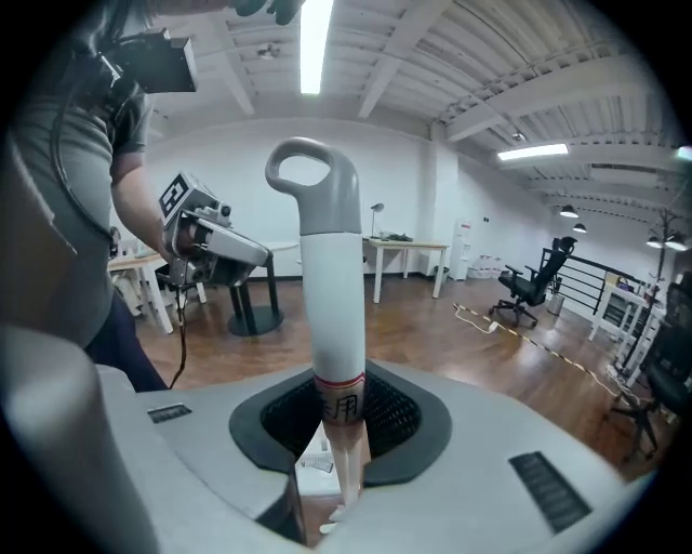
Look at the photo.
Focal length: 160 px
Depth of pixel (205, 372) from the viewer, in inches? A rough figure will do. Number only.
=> 38
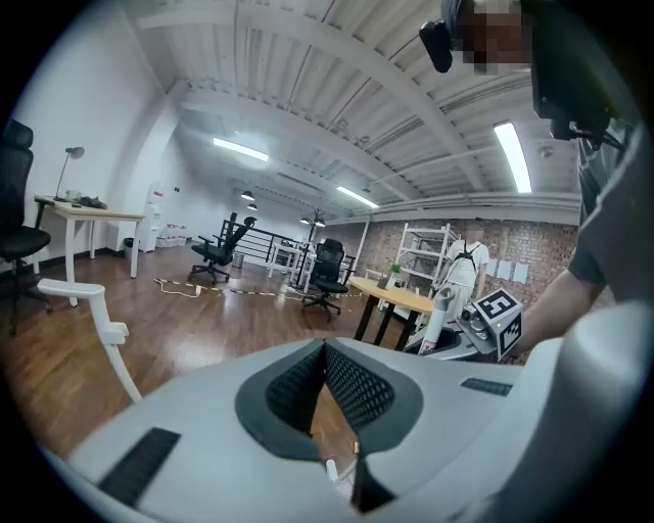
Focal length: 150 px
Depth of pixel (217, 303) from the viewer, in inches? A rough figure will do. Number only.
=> 69
